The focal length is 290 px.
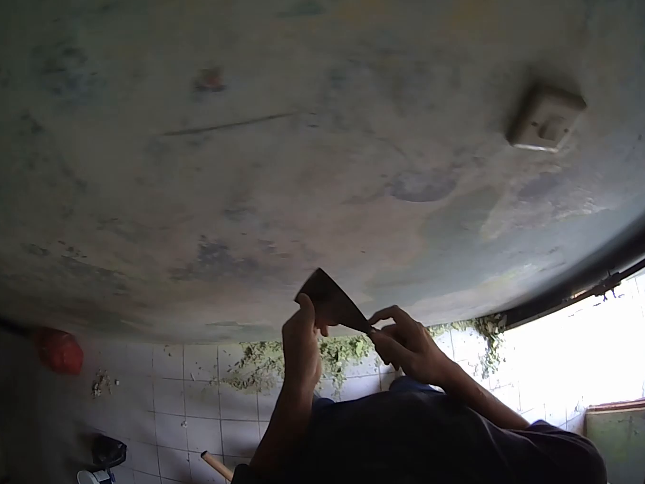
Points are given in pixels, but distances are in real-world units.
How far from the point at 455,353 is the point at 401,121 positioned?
5.031 feet

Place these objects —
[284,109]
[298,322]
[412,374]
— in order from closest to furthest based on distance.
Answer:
[284,109]
[412,374]
[298,322]

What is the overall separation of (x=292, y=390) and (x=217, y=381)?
123.0 cm

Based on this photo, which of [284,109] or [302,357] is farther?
[302,357]

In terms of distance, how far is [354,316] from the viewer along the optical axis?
1.342ft

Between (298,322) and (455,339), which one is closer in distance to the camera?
(298,322)

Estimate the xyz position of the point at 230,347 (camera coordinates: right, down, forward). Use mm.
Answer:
(-495, 568, 1450)

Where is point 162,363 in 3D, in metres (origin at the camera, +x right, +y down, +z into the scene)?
(-0.925, 0.697, 1.401)

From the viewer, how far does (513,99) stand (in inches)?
7.89

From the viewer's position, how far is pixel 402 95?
0.687ft

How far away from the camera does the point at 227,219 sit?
14.16 inches

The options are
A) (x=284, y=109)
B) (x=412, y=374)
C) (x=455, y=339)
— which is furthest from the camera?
(x=455, y=339)

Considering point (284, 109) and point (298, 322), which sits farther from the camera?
point (298, 322)

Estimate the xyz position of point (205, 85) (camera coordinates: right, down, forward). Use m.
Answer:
(-0.085, -0.117, 0.182)

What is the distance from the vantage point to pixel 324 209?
364mm

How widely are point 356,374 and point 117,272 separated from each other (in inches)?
49.65

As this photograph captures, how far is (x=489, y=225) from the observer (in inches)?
16.93

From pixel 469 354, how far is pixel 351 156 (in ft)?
5.11

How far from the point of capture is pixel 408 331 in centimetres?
38.1

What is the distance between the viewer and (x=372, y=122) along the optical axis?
23.6cm

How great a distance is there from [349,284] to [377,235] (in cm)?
25.2

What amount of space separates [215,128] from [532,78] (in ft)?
0.91

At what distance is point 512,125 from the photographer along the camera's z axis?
0.755 ft
